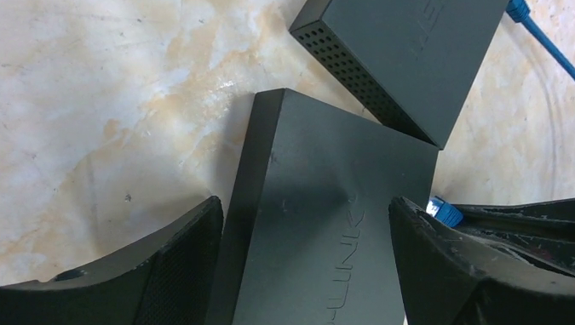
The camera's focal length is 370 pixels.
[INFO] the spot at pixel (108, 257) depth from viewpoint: 9.1cm
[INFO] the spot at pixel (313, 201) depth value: 15.2cm
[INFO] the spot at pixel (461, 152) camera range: 24.4cm
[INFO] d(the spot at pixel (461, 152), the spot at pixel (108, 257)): 22.4cm
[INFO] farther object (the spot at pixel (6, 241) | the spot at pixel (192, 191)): the spot at pixel (192, 191)
